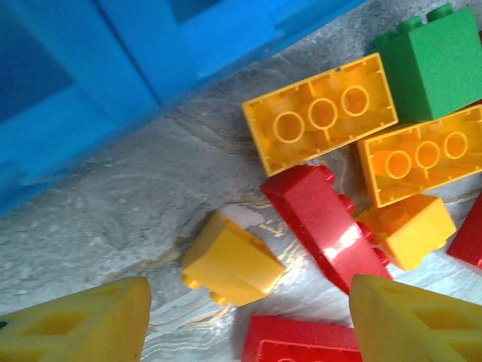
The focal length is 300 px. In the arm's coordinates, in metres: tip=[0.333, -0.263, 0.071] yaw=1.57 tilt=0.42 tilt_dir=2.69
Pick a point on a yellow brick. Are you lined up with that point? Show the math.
Yellow brick: pixel (230, 264)
Spot straight below the gripper: (238, 268)
Error right in the image ≈ -0.003 m
Error up in the image ≈ 0.002 m
Image right, in the arm's axes = (cos(yaw), sin(yaw)) = (cos(1.57), sin(1.57)) = (0.001, 1.000)
Image up, in the arm's axes = (-sin(yaw), cos(yaw)) = (-1.000, 0.001)
Move = error right × image right + error up × image up = -0.003 × (0.001, 1.000) + 0.002 × (-1.000, 0.001) = (-0.002, -0.003) m
New position = tip + move = (0.333, -0.263) + (-0.002, -0.003) = (0.331, -0.266) m
Length of the move = √((-0.002)² + (-0.003)²) = 0.004 m
Lined up (within 0.02 m)? 0.004 < 0.02, so yes
